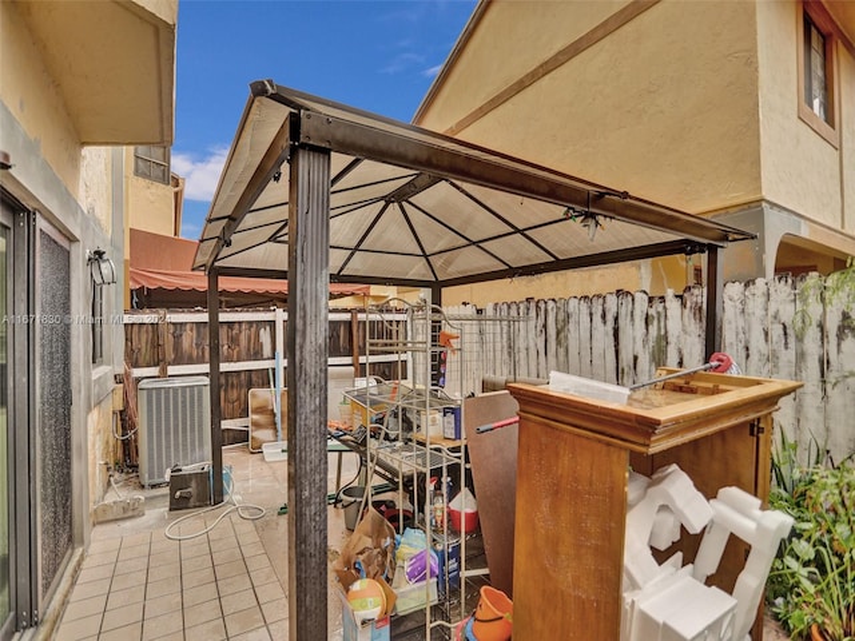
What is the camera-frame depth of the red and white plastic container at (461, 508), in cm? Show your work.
Edge pixels: (463, 487), (468, 534)
Real size across the view ~ 30.1 cm
Apparent size = sqrt((468 - 463)**2 + (534 - 487)**2) = 47 px
Focal length ~ 410 px
Depth = focal length * real size / apparent size = 410 * 30.1 / 47 = 262.6 cm
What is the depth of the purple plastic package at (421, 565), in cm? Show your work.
Edge pixels: (421, 549), (421, 581)
Real size across the view ~ 17.9 cm
Apparent size = 581 - 549 = 32 px
Depth = focal length * real size / apparent size = 410 * 17.9 / 32 = 229.3 cm
